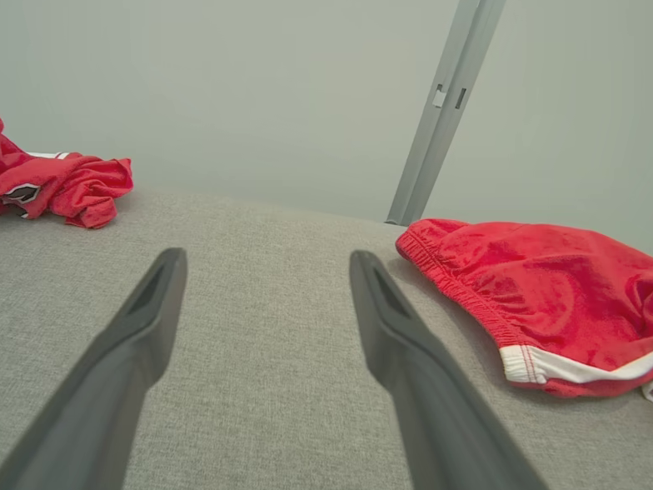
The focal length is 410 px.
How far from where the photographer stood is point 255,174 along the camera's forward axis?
76.4 cm

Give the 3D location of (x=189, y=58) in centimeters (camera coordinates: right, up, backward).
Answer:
(-22.8, 31.5, -64.9)

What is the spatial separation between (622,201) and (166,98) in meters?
0.880

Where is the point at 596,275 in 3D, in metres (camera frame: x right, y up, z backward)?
(0.195, -0.022, -0.330)

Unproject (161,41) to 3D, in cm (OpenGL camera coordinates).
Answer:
(-27.1, 33.9, -63.0)

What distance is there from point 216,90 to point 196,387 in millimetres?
584

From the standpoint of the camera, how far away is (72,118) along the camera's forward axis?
671 mm

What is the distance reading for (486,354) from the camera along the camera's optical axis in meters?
0.318

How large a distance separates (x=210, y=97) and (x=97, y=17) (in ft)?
0.726

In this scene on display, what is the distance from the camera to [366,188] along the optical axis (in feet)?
2.638

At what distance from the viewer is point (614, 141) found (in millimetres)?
807

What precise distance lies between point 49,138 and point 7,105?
90 millimetres

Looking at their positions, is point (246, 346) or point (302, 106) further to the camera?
point (302, 106)

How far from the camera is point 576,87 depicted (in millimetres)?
753

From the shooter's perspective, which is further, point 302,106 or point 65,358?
point 302,106

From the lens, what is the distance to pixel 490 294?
1.096 feet

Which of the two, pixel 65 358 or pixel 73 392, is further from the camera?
pixel 65 358

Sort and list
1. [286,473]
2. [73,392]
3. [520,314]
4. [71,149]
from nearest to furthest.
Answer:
[73,392]
[286,473]
[520,314]
[71,149]

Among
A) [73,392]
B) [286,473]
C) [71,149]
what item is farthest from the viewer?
[71,149]

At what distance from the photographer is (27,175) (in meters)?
0.302

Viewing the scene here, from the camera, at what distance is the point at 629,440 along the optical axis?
285 mm

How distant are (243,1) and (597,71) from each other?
597 mm

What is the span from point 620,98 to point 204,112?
0.717 metres
